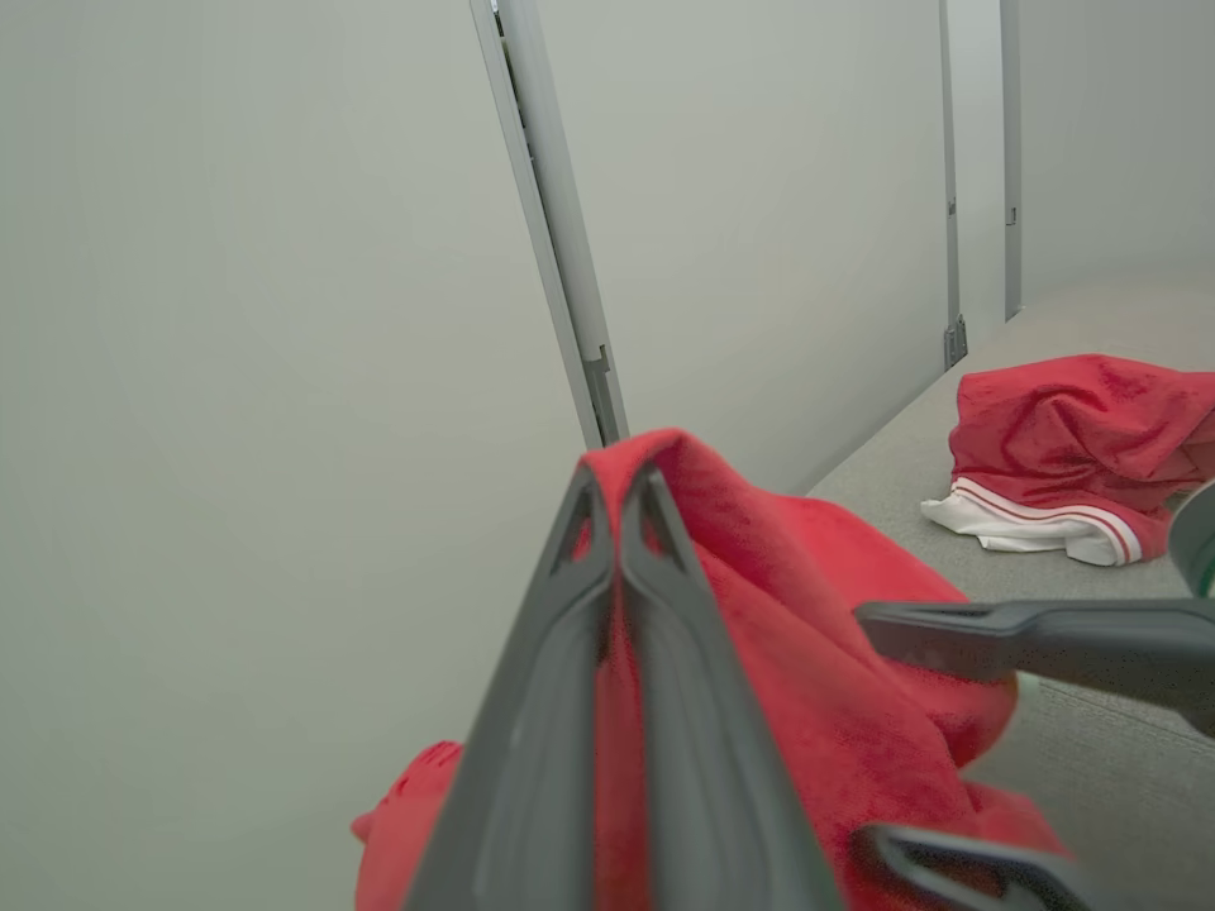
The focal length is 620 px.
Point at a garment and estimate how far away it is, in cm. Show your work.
Location: (1090, 434)
Edge pixels: (1074, 557), (1102, 356)
Apparent span = √((1102 − 1074)² + (557 − 356)²) = 203 px
Actual span ≈ 15.3 cm
Distance from the camera = focal length × actual span ÷ apparent span = 620 × 15.3 ÷ 203 = 46.7 cm
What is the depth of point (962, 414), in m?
0.497
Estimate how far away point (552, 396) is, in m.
0.710
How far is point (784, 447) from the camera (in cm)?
106.3
